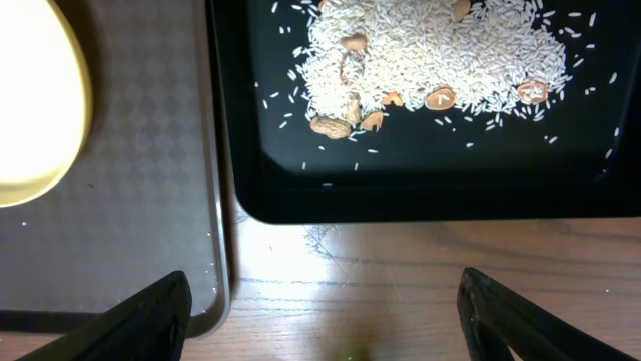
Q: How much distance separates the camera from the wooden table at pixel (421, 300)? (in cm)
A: 27.2 cm
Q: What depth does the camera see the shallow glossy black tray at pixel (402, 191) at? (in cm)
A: 23.8 cm
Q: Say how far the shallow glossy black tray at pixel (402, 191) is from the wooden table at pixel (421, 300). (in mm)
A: 102 mm
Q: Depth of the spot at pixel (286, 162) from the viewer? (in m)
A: 0.238 m
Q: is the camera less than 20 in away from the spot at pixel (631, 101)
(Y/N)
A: Y
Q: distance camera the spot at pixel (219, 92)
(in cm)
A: 22.5 cm
